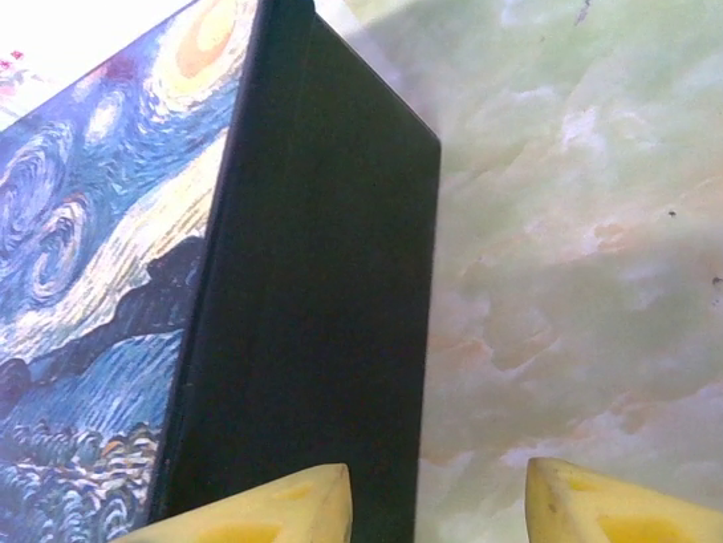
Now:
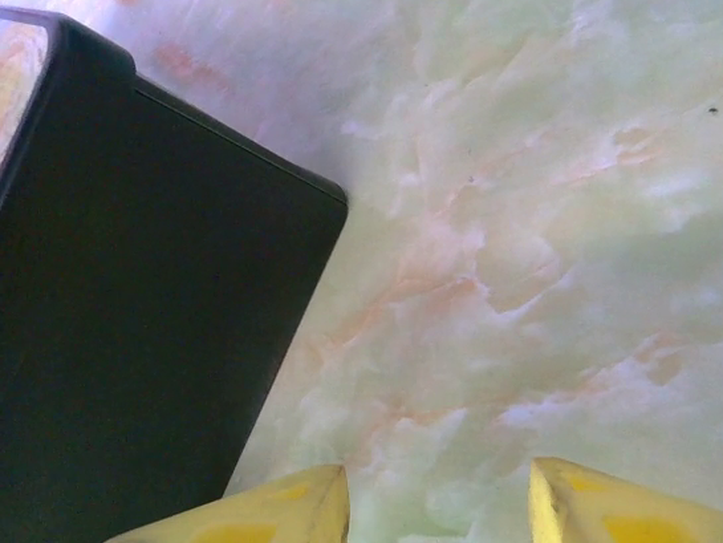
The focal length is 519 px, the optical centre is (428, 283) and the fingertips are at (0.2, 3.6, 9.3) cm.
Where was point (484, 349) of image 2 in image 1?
[489, 401]
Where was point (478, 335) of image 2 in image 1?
[484, 388]
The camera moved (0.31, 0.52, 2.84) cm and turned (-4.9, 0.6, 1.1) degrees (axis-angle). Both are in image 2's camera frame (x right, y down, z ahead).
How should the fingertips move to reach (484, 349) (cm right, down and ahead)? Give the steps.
Same point in image 1: (489, 401)
Lens distortion: small
With the camera's turn undone = (489, 401) rotated by (4.9, -0.6, -1.1) degrees = (484, 354)
Shift in y = 354 − 349 = 5 px, too small to triangulate
Estimated depth ≈ 12.8 cm
Right of the camera = (x − centre x) × depth ÷ focal length = (484 − 428) × 12.8 ÷ 519 = 1.4 cm
Down from the camera = (y − centre y) × depth ÷ focal length = (349 − 283) × 12.8 ÷ 519 = 1.6 cm
Offset = (right, down, depth) − fingertips = (1.4, 1.6, 12.8) − (0.2, 3.6, 9.3) = (1.2, -2.0, 3.5) cm
Would closing now pinch that exact spot? no
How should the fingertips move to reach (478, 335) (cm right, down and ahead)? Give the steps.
Same point in image 1: (484, 388)
Lens distortion: small
With the camera's turn undone = (484, 388) rotated by (4.9, -0.6, -1.1) degrees = (479, 341)
Shift in y = 341 − 335 = 6 px, too small to triangulate
Estimated depth ≈ 13.0 cm
Right of the camera = (x − centre x) × depth ÷ focal length = (478 − 428) × 13.0 ÷ 519 = 1.3 cm
Down from the camera = (y − centre y) × depth ÷ focal length = (335 − 283) × 13.0 ÷ 519 = 1.3 cm
Offset = (right, down, depth) − fingertips = (1.3, 1.3, 13.0) − (0.2, 3.6, 9.3) = (1.1, -2.3, 3.7) cm
Would closing now pinch that exact spot? no
